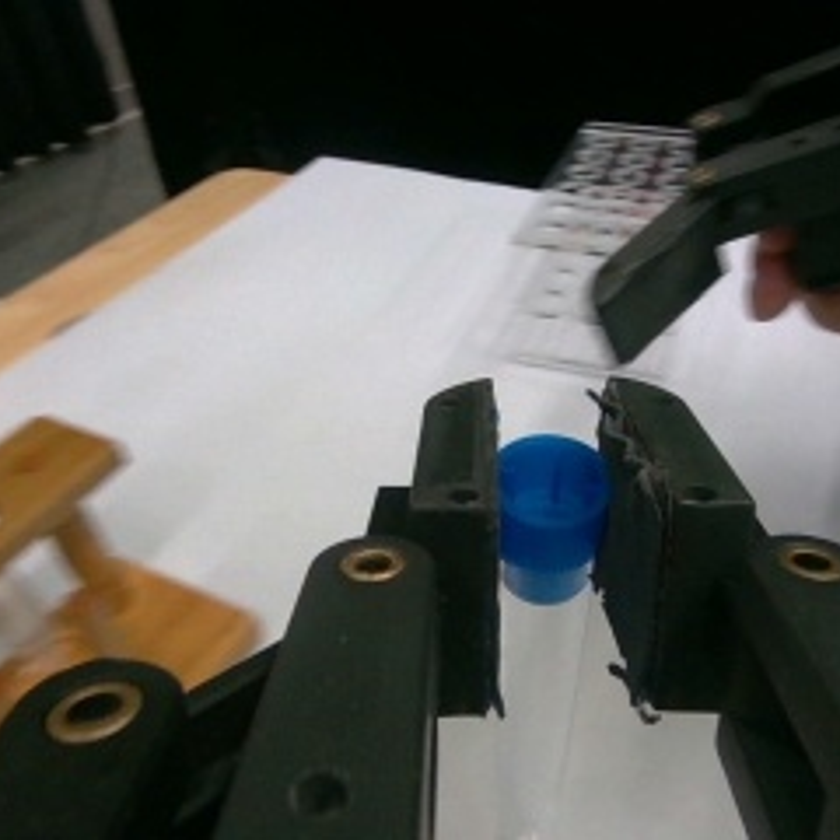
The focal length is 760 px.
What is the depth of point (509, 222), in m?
0.526
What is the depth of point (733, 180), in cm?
18.3
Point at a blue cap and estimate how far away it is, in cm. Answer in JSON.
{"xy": [554, 481], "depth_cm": 9.3}
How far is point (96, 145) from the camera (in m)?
2.349
